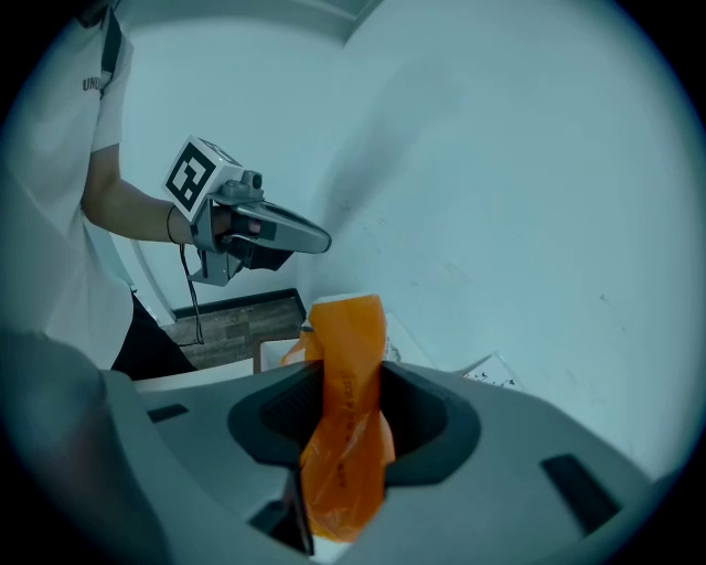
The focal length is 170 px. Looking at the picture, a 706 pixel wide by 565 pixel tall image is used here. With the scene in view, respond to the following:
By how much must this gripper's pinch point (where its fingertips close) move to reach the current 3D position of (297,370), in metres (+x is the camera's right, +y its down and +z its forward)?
(-0.024, -0.007, -0.030)

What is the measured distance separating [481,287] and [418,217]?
175 mm

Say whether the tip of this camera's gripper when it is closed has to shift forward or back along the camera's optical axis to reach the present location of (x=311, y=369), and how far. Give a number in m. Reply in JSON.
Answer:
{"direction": "back", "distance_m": 0.023}

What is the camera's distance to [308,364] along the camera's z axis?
88 millimetres

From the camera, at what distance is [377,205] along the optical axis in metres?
0.397

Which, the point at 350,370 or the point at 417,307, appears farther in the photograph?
the point at 417,307

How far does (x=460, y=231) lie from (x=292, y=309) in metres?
1.213

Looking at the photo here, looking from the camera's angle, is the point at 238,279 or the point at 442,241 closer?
the point at 442,241

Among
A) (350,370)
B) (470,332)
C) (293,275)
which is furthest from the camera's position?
(293,275)

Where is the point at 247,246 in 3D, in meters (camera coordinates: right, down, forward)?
(-0.135, -0.042, 0.181)

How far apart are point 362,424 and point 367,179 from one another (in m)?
0.486

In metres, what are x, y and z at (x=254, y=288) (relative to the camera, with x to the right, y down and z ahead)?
(-0.720, 0.053, 1.054)

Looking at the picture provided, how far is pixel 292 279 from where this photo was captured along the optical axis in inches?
45.26

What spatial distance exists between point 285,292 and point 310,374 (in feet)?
4.064

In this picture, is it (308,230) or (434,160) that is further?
(434,160)

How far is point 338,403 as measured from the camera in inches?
3.31

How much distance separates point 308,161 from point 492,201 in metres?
0.679

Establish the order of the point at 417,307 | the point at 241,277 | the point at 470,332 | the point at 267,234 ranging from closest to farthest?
the point at 267,234
the point at 470,332
the point at 417,307
the point at 241,277

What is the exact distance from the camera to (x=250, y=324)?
1.049 metres

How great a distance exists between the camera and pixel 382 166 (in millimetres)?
359

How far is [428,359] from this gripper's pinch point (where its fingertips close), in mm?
308

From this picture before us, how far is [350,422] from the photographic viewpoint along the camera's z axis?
0.080 meters

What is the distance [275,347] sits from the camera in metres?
0.198

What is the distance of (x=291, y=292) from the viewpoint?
1.231m

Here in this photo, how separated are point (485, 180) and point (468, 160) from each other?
4.7 centimetres

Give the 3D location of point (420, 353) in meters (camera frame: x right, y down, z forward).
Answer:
(0.142, 0.163, 0.344)

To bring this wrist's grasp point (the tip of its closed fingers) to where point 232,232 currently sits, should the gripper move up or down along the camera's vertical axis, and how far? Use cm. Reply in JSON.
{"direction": "up", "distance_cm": 10.7}
